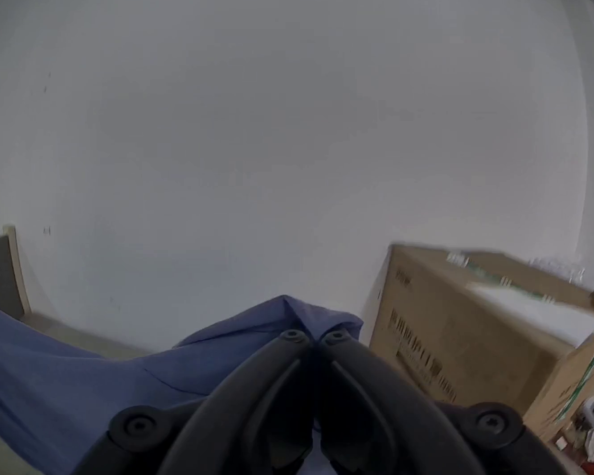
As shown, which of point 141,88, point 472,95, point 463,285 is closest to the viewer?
point 463,285

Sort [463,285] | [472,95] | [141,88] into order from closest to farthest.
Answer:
[463,285]
[141,88]
[472,95]

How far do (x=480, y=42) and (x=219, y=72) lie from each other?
0.973 metres

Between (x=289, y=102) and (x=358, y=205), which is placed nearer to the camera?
(x=289, y=102)

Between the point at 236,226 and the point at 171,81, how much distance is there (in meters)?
0.481

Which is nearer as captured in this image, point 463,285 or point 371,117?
point 463,285

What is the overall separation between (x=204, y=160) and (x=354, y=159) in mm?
434

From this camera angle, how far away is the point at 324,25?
23.03 inches

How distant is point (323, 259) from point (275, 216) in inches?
7.61

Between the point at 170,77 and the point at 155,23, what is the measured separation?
23.5 centimetres

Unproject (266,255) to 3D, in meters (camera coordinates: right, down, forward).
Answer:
(-0.091, 0.055, 0.750)

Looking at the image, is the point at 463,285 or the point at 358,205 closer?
the point at 463,285

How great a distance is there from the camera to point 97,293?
733mm

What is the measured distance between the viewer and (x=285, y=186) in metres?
0.703

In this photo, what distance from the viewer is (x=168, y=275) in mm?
739

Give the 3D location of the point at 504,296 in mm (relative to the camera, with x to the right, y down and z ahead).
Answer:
(407, 129, 384)

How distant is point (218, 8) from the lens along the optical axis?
0.545 metres

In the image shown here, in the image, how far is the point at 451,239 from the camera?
0.790m

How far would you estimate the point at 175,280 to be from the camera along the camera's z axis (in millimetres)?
746

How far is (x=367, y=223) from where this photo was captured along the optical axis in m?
0.749

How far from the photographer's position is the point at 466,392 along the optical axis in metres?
0.354

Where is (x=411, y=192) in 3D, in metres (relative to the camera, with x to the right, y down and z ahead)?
(0.359, -0.137, 0.735)

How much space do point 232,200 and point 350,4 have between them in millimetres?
738
